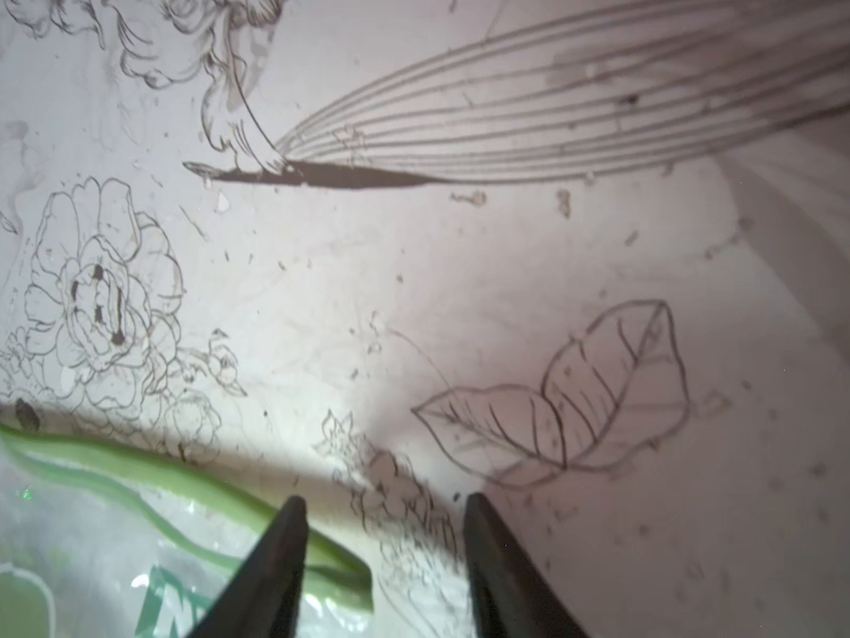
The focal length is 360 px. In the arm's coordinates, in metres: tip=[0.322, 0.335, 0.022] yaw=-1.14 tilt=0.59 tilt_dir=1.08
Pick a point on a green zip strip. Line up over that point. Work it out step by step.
Green zip strip: pixel (338, 577)
Going straight down, the gripper lands at: (403, 493)
Offset right in the picture ~ -0.019 m
Offset up in the picture ~ -0.024 m
Picture right, in the arm's axes = (cos(yaw), sin(yaw)) = (cos(-1.14), sin(-1.14)) = (0.418, -0.909)
Picture up, in the arm's axes = (-sin(yaw), cos(yaw)) = (0.909, 0.418)
Move = offset right * picture right + offset up * picture up = -0.019 * (0.418, -0.909) + (-0.024) * (0.909, 0.418) = (-0.030, 0.007) m
Target = tip + move = (0.322, 0.335) + (-0.030, 0.007) = (0.292, 0.342) m
Distance to move = sqrt((-0.030)**2 + 0.007**2) = 0.031 m
Lined up before moving (within 0.02 m)? 0.031 >= 0.02, so no
